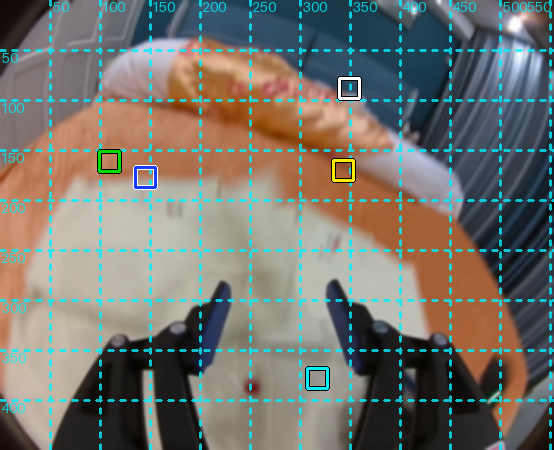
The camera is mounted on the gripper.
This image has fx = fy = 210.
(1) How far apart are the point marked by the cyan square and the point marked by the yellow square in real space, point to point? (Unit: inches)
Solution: 22.3
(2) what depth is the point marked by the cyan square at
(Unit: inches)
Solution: 6.5
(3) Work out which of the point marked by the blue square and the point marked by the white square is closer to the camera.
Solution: point marked by the blue square
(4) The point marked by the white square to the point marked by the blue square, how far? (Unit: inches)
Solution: 59.5
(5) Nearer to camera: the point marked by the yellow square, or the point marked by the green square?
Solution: point marked by the green square
